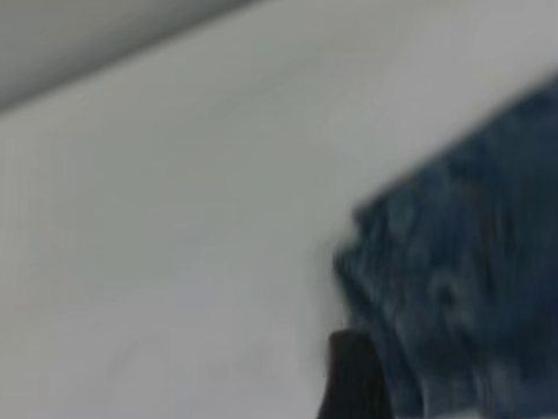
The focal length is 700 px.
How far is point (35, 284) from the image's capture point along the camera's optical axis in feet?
2.11

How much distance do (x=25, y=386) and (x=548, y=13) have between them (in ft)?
1.84

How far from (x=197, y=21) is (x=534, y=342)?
440mm

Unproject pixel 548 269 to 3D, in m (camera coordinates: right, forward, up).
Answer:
(0.201, 0.537, -0.045)

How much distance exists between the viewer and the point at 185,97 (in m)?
0.71

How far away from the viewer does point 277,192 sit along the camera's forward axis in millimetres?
627

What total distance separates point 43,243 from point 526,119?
1.465ft

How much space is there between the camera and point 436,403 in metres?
0.52

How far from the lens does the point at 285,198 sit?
622 mm

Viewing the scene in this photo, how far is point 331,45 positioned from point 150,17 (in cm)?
17.8

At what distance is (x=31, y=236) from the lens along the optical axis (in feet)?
2.20

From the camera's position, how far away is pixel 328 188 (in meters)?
0.62

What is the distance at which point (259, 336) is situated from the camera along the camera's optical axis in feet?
1.88

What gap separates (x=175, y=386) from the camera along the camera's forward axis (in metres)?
0.57

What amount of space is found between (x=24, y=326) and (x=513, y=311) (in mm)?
413

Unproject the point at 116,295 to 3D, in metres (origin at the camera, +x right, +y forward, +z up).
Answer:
(-0.143, 0.619, -0.076)

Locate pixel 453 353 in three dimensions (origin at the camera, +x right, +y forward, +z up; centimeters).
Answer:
(12.9, 52.5, -10.7)

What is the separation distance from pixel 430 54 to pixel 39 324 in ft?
1.41
